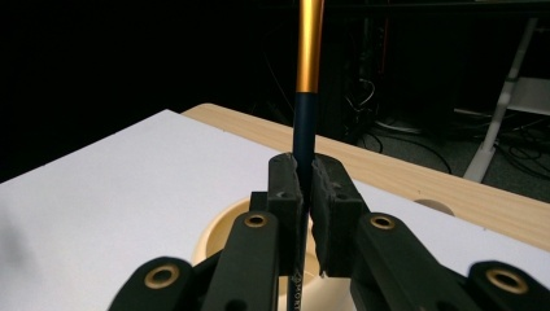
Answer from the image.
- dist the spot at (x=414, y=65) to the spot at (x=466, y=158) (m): 0.52
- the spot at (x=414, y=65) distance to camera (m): 1.34
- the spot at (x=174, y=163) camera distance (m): 0.44
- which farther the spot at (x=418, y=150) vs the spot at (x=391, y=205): spot at (x=418, y=150)
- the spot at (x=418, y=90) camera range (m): 1.37
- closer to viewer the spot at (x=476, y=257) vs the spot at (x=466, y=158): spot at (x=476, y=257)
